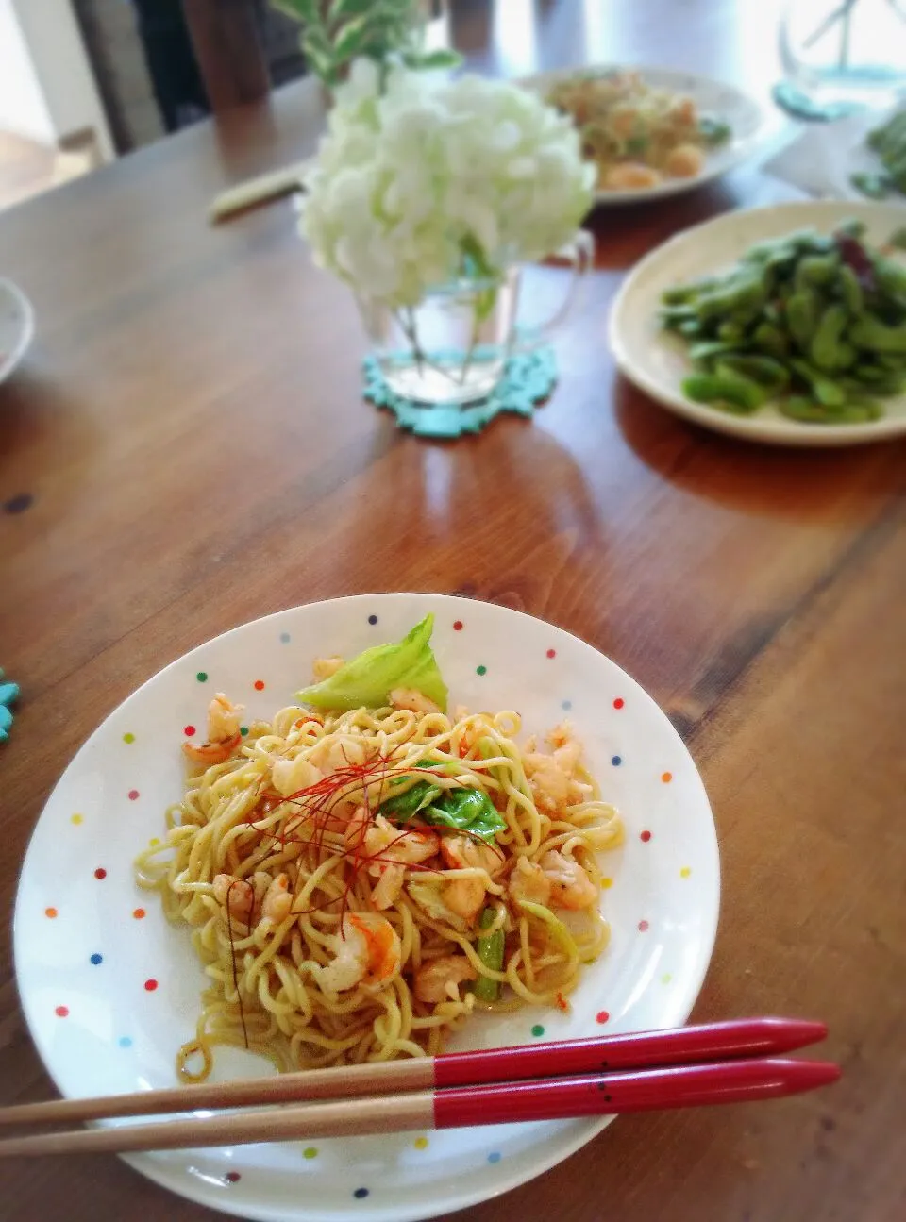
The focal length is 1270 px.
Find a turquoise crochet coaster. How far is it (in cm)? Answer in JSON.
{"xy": [470, 415], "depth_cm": 75.7}
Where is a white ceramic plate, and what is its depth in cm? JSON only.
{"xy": [704, 102], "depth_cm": 96.5}
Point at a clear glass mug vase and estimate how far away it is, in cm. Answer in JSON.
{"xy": [461, 334], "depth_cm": 71.8}
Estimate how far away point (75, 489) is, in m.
0.73
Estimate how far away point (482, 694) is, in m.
0.60
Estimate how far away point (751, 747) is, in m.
0.60
